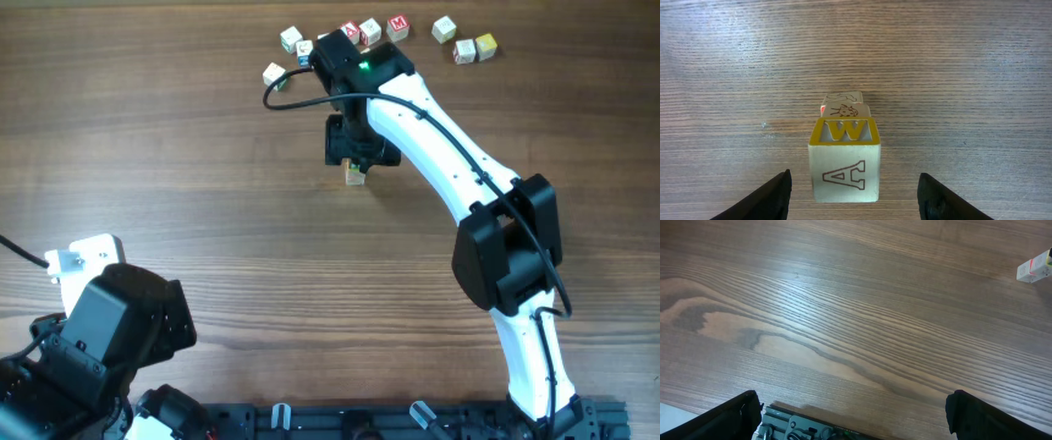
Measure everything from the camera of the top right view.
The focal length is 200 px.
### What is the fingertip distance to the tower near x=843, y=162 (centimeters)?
1.7 cm.

